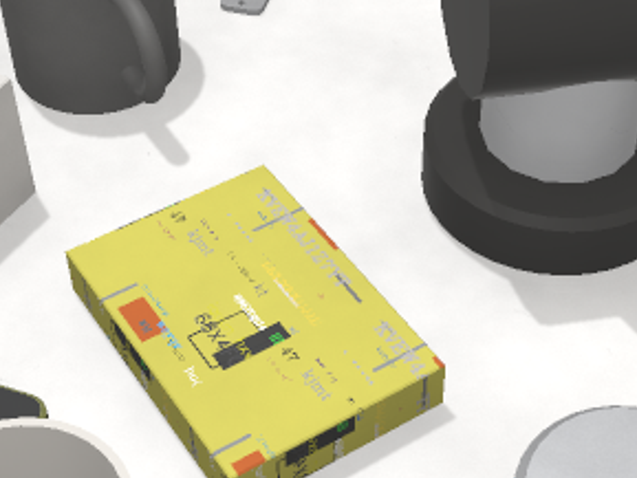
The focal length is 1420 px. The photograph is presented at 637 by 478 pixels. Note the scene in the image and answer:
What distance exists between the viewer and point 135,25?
0.630 metres

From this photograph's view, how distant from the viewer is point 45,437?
0.438 metres

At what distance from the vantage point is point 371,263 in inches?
24.42

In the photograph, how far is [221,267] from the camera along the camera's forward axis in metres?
0.586

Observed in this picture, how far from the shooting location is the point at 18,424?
43.6 cm

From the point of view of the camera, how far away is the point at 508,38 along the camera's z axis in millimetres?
528
